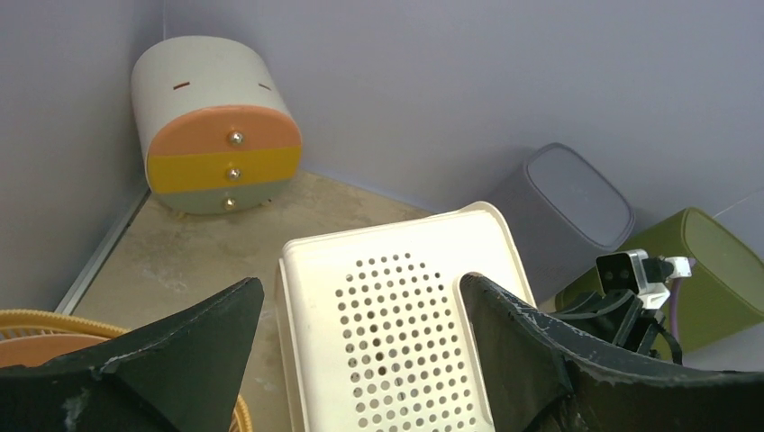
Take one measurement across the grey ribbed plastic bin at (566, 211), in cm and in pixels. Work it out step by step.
Actual size ≈ 19.2 cm
Edges: (518, 168), (592, 266)
Size in pixels = sqrt((592 - 518)^2 + (266 - 168)^2) = 123 px
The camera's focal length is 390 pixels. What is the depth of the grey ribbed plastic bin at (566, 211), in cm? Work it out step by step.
Depth = focal length * actual size / size in pixels = 390 * 19.2 / 123 = 60.9 cm
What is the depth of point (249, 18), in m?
0.625
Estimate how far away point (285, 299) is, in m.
0.294
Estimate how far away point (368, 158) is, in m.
0.826
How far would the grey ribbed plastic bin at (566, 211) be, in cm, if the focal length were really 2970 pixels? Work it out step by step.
Depth = focal length * actual size / size in pixels = 2970 * 19.2 / 123 = 463.6 cm
